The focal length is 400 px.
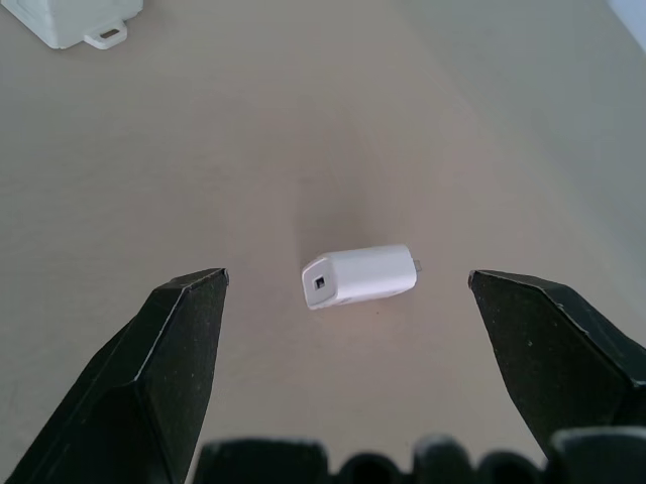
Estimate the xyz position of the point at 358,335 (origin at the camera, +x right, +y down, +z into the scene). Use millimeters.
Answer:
(22, 50, 213)

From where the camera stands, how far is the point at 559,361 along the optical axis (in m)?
0.069

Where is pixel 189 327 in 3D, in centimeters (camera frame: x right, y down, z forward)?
(-2.4, 1.6, 7.5)

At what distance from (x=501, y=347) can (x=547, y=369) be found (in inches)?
0.64

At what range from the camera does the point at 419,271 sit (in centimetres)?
23.6

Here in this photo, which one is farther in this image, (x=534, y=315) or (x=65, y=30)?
(x=65, y=30)

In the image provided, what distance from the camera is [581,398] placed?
64mm

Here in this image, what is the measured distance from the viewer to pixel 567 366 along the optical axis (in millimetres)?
67

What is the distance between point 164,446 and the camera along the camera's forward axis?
0.063m

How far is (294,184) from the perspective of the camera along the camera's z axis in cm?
23.4

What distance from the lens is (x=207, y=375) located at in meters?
0.086

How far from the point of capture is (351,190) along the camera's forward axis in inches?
9.81

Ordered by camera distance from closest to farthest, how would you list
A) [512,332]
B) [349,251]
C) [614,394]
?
[614,394] < [512,332] < [349,251]

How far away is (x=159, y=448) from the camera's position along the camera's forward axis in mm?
62

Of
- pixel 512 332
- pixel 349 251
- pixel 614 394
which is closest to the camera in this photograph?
pixel 614 394

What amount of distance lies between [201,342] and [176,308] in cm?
1.5

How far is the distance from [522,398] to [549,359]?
0.014 meters

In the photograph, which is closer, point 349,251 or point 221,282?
point 221,282

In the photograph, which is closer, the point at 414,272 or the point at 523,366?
the point at 523,366

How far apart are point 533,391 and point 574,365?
0.045ft

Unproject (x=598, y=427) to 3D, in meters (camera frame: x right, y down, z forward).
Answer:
(0.044, 0.029, 0.062)

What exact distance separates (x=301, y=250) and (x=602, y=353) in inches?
6.66

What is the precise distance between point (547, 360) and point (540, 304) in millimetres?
10
